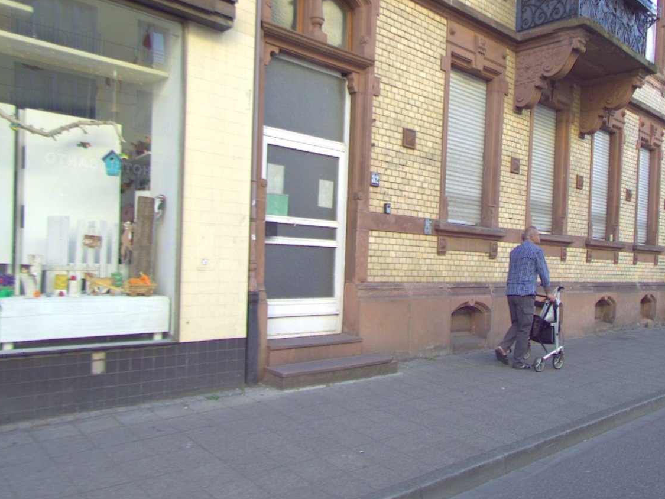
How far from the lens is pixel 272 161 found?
6.29 m

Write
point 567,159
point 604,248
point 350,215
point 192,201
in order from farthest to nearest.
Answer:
point 604,248, point 567,159, point 350,215, point 192,201

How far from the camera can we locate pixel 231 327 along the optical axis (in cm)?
552

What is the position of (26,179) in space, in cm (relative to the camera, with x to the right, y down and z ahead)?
(-257, -56, 504)

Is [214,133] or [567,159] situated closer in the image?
[214,133]

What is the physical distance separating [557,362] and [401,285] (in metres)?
2.46

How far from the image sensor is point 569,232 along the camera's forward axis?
33.5 feet

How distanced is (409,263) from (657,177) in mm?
8726

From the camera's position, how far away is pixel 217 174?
5423 millimetres

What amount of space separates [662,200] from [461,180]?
24.2ft

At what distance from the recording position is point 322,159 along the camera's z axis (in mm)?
6846

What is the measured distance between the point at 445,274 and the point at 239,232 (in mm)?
3462

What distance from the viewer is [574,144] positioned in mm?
10306

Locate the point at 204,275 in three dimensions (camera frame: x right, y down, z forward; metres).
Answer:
(-1.16, 0.23, 5.37)

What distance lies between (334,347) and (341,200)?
1689 mm

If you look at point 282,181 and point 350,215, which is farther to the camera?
point 350,215

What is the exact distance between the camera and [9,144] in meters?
4.92

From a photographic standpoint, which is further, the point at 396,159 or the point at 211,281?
the point at 396,159

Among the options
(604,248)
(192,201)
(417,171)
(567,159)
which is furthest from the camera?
(604,248)

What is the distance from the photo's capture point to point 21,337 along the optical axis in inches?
174

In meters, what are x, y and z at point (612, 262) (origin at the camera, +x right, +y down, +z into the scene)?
(5.57, 0.24, 11.48)

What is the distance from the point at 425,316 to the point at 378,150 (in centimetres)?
213

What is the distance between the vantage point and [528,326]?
739 cm
